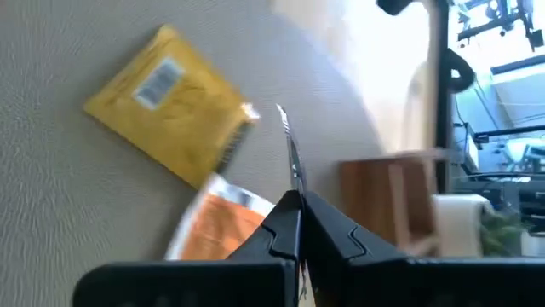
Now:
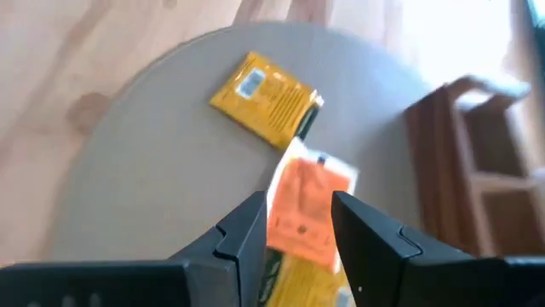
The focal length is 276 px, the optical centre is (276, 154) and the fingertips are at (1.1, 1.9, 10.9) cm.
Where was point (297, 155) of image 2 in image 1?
[214, 193]
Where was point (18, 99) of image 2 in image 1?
out of view
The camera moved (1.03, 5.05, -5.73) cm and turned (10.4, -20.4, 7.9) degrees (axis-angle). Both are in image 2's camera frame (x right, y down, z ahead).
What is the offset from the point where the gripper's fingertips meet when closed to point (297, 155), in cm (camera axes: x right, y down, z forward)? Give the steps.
Same point in image 1: (214, 193)
Lens distortion: small
With the camera's turn undone = (214, 193) rotated by (-10.4, 20.4, -7.9) degrees = (323, 247)
Parallax in y = 247 - 155 = 92 px
Pixels from centre = 247 - 154 = 93 px
Depth = (focal length · move down - pixels from centre · move ahead) / parallax = (276 · 5.05 - 93 · (-5.73)) / 92 = (1393.8 - (-532.89)) / 92 = 1926.69 / 92 = 20.9 cm
Right of the camera = (x - centre x) · depth / focal length = (297 - 276) · 20.9 / 276 = 1.6 cm
Down from the camera = (y - centre y) · depth / focal length = (155 - 154) · 20.9 / 276 = 0.1 cm
From the fingertips = (right, down, depth) - fingertips = (1.6, 0.1, 20.9) - (1.1, 1.9, 10.9) = (0.5, -1.8, 10.0) cm
Is that point where the fingertips would close? no
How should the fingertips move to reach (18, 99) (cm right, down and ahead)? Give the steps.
Same point in image 1: out of view, so can't triangulate
Depth by eye ≈ 16.6 cm
Right of the camera ≈ -15.8 cm
Down from the camera ≈ -3.4 cm
From the fingertips = (right, down, depth) - fingertips = (-15.8, -3.4, 16.6) - (1.1, 1.9, 10.9) = (-16.9, -5.3, 5.7) cm
Is that point where the fingertips would close? no
